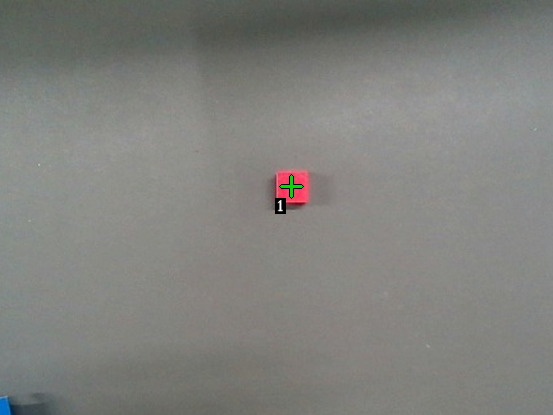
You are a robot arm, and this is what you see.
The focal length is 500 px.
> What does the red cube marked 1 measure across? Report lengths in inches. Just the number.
1.5
